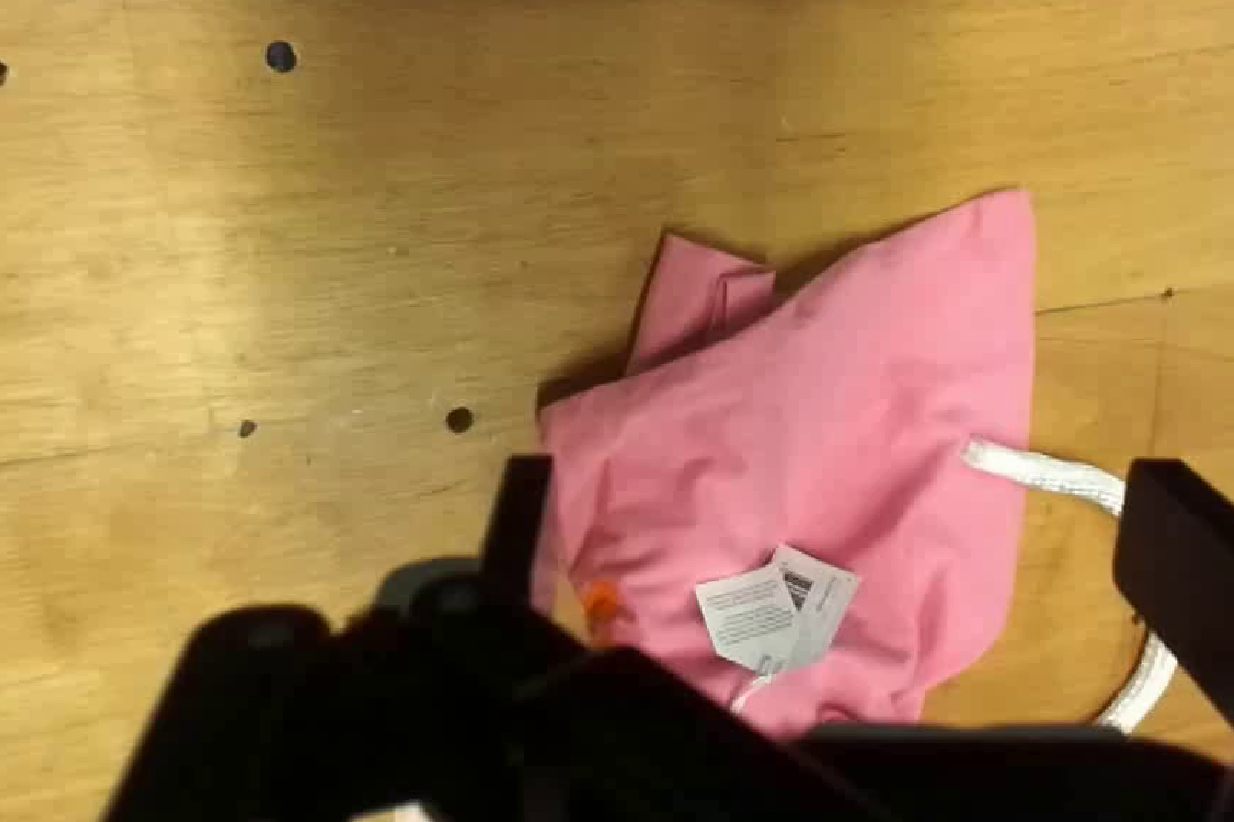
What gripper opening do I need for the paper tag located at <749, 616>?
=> around 3.2 centimetres
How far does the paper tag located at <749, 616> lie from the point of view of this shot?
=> around 37.0 centimetres
